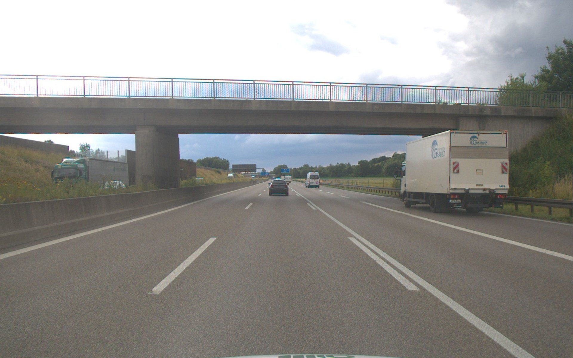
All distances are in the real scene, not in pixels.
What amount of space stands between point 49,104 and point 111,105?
3.36 m

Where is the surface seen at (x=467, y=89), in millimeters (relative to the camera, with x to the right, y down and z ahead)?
(12233, -5693, 33434)

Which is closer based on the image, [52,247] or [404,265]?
[404,265]

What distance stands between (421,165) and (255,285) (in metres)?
18.4

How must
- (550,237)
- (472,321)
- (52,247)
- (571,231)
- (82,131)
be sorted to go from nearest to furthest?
(472,321)
(52,247)
(550,237)
(571,231)
(82,131)

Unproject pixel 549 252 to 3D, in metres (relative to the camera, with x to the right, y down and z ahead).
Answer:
(5.38, 1.51, 10.02)

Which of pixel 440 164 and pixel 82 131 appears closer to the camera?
pixel 440 164

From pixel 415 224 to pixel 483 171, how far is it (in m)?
5.13

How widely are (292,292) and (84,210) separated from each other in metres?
10.6

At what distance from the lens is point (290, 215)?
2014 cm

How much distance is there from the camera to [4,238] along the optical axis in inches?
409

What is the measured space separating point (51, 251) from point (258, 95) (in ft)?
70.5

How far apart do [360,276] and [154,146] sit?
24.3m

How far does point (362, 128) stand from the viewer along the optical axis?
35.4 meters

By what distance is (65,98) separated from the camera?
27.9 metres

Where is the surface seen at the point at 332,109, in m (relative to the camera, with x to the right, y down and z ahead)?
(2.66, -4.14, 31.24)

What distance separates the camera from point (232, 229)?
1439 centimetres

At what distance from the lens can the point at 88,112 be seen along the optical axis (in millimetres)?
28899

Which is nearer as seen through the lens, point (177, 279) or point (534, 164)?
point (177, 279)

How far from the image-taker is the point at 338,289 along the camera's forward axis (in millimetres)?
6590

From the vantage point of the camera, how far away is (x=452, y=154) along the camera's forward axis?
19912mm

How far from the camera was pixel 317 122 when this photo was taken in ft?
106

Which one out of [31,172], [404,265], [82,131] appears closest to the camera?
[404,265]
